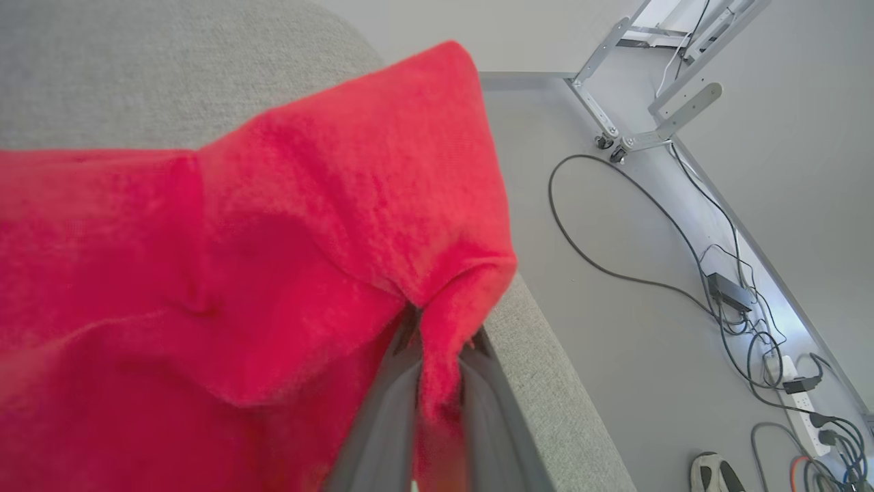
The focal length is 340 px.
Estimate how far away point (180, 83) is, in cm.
18.6
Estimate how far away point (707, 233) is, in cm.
81.9
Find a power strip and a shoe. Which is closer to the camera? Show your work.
Power strip: pixel (806, 417), depth ≈ 64.4 cm
Shoe: pixel (713, 471), depth ≈ 48.6 cm
Compare the depths: 48.6 < 64.4
Closer to the camera: shoe
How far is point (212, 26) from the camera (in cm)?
21.9
